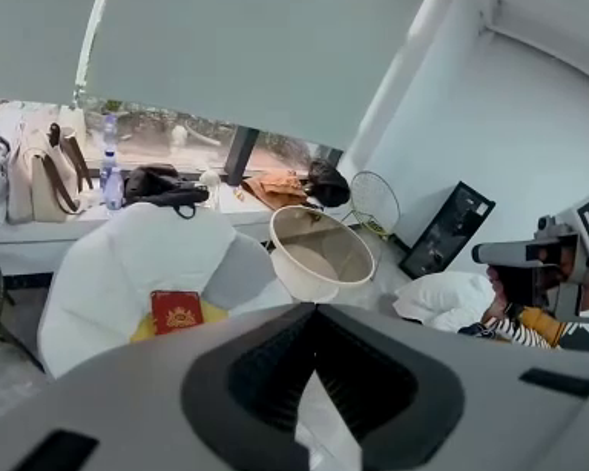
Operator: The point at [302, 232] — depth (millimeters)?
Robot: approx. 1581 millimeters
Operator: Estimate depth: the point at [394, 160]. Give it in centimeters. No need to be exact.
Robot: approx. 204 centimeters
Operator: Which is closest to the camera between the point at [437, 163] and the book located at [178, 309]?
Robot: the book located at [178, 309]
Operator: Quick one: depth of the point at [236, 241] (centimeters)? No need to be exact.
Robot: approx. 98 centimeters
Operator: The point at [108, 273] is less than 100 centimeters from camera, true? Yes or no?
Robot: yes
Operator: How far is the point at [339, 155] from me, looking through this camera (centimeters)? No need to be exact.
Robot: approx. 186 centimeters
